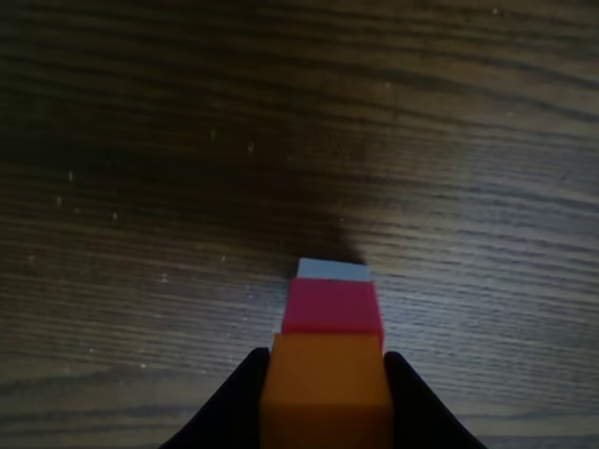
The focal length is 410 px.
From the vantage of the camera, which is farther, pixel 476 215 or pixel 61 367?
pixel 61 367

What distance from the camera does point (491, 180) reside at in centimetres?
13.7

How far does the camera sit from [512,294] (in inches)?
5.90

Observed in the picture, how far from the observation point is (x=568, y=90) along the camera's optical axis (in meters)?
0.127

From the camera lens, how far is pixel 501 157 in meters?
0.135

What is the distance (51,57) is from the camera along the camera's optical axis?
5.35 inches

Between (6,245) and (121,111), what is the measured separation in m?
0.070

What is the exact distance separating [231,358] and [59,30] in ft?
0.430

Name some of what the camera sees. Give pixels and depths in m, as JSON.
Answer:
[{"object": "orange cube", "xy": [322, 389], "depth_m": 0.083}]

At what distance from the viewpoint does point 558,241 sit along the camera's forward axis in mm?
142

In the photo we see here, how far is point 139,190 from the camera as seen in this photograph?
0.147 meters

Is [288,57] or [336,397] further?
[288,57]

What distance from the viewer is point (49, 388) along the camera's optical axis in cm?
17.6

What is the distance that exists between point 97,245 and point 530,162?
15.9 centimetres

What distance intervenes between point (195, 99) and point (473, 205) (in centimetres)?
10.3

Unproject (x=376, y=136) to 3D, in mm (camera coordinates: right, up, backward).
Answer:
(26, 30, -136)

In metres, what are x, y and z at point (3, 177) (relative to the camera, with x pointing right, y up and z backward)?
(-0.105, 0.017, -0.149)

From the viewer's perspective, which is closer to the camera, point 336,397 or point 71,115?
point 336,397
